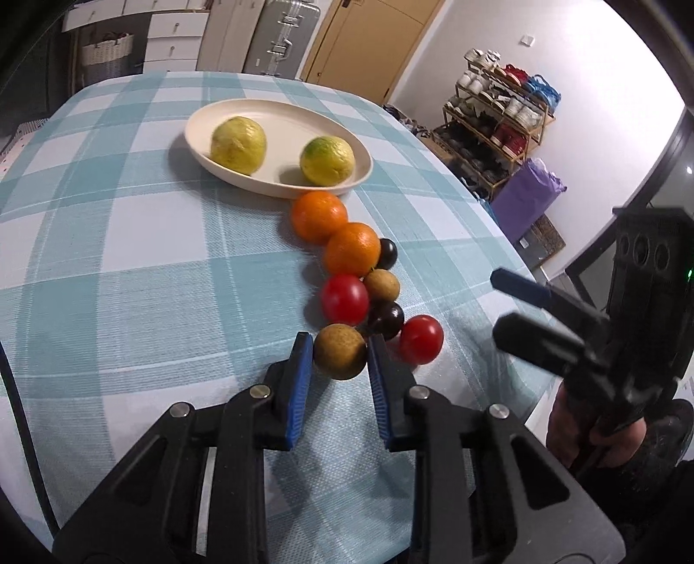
Which object, the brown fruit seen at (339, 352) or the checked tablecloth seen at (130, 268), has more distance to the camera?
=> the checked tablecloth
How far from the camera would you say the surface at (253, 290) is?
=> 18.7 centimetres
distance from camera to the red tomato seen at (421, 339)?
=> 16.0 centimetres
How much further away from here is the plate seen at (204, 142) than the dark plum seen at (385, 320)?
=> 7.7 centimetres
Give me the depth of the surface at (135, 423).
=> 9.9 centimetres
Is the surface at (520, 95) set back farther from the camera than the surface at (449, 287)? Write 1 for yes and 0 for no.
=> 1
Say which is nearer to the lens: the surface at (158, 278) or the surface at (564, 341).
=> the surface at (564, 341)
Let me check the distance from the surface at (564, 341) to the checked tablecloth seen at (130, 268).
=> 25.9 centimetres
